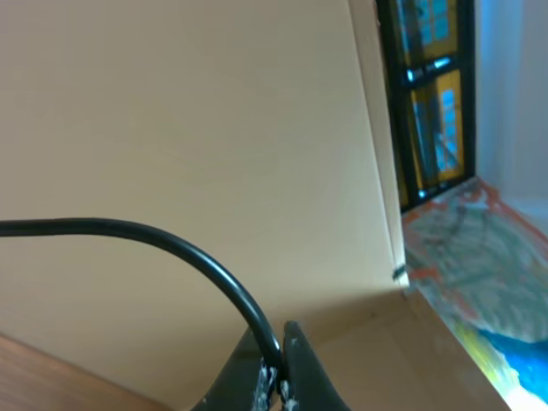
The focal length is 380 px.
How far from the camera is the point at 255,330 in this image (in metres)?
0.08

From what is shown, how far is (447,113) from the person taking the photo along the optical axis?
2884 mm

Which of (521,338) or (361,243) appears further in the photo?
(521,338)

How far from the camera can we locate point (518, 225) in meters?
2.79

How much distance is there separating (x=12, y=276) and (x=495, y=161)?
10.284 ft

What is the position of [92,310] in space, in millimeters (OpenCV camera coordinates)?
(-336, 194, 699)

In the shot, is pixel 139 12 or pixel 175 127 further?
pixel 175 127

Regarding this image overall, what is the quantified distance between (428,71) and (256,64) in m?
2.54

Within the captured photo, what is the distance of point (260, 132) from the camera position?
0.57m

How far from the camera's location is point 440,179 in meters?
3.31

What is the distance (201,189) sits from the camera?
1.973 feet

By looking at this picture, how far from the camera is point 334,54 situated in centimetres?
52.8

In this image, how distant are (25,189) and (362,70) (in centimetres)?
50.2

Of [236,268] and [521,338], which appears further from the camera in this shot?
[521,338]

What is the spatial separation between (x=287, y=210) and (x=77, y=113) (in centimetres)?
37.3

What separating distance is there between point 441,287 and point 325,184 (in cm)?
237.3

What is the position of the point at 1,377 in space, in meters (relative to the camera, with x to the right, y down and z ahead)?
(-0.457, 0.289, 0.632)

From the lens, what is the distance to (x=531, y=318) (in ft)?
7.74

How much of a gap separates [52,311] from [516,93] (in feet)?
9.13

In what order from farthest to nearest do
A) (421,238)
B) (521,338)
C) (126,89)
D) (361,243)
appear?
(421,238), (521,338), (361,243), (126,89)

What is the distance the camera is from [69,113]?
0.46m

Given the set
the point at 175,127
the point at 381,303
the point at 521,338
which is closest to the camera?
the point at 175,127

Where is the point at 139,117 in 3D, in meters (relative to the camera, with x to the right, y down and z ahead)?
(-0.176, -0.116, 0.494)
